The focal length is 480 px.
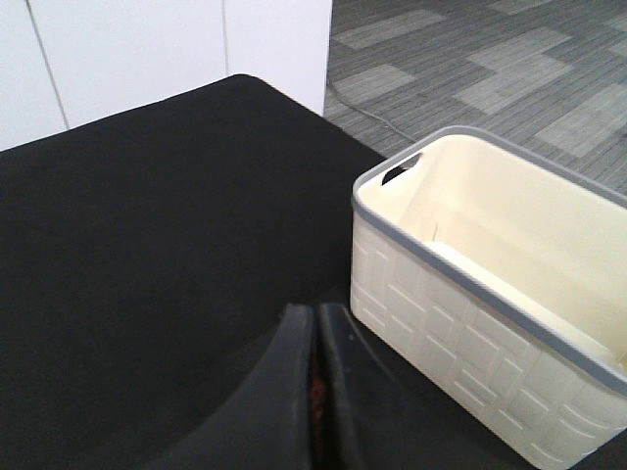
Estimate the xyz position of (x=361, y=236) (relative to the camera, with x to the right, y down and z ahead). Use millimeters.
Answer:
(59, 27, 569)

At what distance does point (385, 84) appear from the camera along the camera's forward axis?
9.126 ft

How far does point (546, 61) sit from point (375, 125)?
4.721 feet

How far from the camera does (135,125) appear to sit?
3.333 ft

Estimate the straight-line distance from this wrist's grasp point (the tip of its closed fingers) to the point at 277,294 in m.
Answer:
0.586

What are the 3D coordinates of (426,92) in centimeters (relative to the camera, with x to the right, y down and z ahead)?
(64.9, -68.3, 273.5)

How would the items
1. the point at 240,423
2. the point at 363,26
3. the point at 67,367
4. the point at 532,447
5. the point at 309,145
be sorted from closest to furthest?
1. the point at 240,423
2. the point at 532,447
3. the point at 67,367
4. the point at 309,145
5. the point at 363,26

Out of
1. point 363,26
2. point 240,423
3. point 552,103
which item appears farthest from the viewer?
point 363,26

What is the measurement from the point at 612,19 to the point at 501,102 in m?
1.867

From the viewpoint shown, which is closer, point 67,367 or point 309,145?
point 67,367

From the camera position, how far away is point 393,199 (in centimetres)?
65.6

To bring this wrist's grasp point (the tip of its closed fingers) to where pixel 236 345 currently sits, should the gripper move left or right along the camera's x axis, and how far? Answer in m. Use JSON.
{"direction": "left", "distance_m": 0.097}

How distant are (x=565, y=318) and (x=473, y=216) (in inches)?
7.39

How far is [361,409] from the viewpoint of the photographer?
0.242ft

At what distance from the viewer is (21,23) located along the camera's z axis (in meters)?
0.850

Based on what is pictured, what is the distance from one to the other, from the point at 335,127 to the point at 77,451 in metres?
0.754

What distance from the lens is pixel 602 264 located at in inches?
24.51

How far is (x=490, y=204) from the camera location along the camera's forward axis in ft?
2.336

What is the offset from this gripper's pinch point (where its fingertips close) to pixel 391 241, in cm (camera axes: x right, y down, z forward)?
(8.8, -0.1, 41.2)

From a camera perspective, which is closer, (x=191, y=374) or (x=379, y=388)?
(x=379, y=388)

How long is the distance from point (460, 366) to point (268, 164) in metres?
0.540

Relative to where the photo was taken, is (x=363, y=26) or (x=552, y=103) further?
(x=363, y=26)

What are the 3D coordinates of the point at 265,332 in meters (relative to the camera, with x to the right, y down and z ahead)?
(-0.061, 0.160, 0.649)

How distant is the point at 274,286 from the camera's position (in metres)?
0.709

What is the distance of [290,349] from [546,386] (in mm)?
443

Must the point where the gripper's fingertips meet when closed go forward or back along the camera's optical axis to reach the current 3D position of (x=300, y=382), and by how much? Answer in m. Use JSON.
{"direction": "back", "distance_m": 0.038}

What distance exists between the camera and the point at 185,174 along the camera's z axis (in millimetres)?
898
